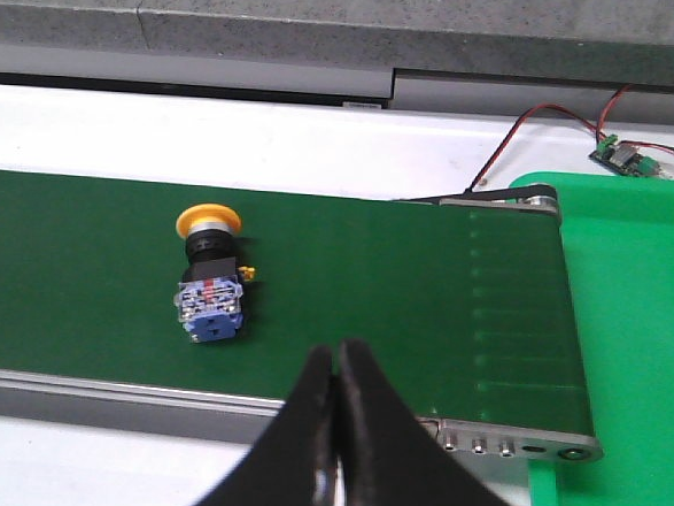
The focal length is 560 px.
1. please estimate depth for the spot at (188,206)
38 cm
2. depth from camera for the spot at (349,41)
48 cm
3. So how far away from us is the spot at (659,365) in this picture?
38 cm
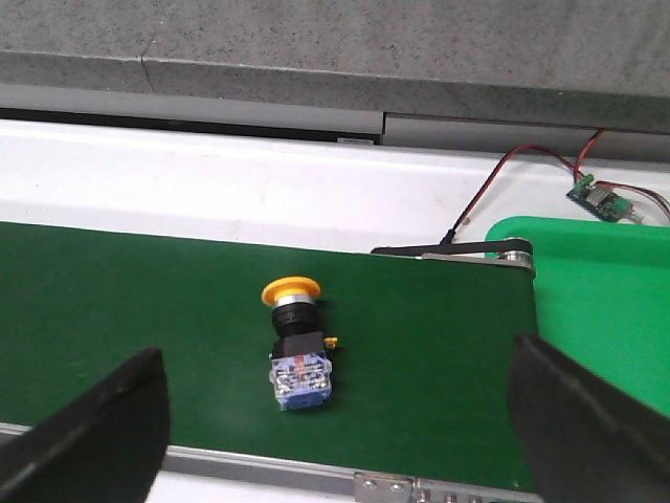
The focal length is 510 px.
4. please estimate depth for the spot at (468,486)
28 cm
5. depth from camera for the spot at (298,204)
49 cm
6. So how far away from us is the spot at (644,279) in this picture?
43 cm
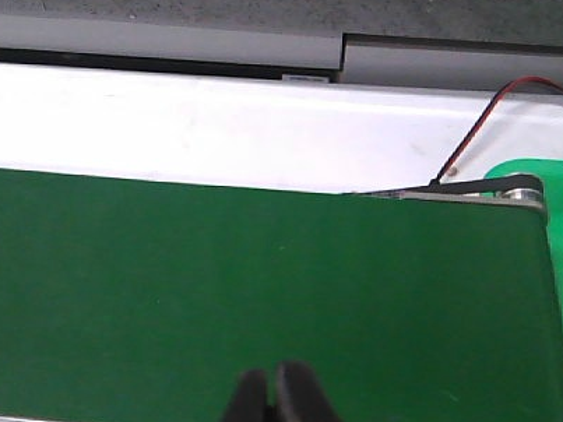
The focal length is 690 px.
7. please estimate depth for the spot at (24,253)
36 cm
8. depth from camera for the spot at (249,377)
11 cm
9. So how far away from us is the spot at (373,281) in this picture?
35 cm
